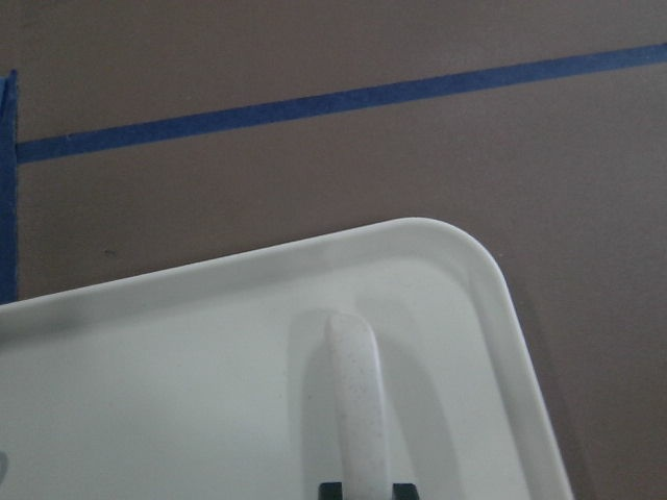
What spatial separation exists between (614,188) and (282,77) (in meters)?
0.149

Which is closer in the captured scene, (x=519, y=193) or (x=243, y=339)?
(x=243, y=339)

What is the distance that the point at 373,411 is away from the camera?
162 millimetres

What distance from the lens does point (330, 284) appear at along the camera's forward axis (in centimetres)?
18.7

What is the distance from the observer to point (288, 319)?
0.183 m

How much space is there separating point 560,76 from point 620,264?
8.9 cm

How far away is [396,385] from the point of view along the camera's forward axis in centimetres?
17.7

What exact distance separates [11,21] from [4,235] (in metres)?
0.105

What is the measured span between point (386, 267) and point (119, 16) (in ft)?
0.551

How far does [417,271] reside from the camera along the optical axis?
18.9cm

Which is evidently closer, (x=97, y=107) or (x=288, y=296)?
(x=288, y=296)

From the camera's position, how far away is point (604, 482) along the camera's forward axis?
17.0cm

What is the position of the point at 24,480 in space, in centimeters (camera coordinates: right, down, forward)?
(-10.6, 7.8, 16.5)

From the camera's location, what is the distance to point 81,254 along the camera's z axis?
189 mm

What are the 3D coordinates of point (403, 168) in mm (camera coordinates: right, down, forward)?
(29, -36, 204)

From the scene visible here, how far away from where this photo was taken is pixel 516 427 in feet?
0.570

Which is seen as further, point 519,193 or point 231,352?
point 519,193

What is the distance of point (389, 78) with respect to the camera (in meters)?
0.216

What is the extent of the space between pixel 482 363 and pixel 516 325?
0.019m

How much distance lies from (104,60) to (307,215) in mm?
116

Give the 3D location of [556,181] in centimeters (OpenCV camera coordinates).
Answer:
(9.3, -3.0, 20.4)
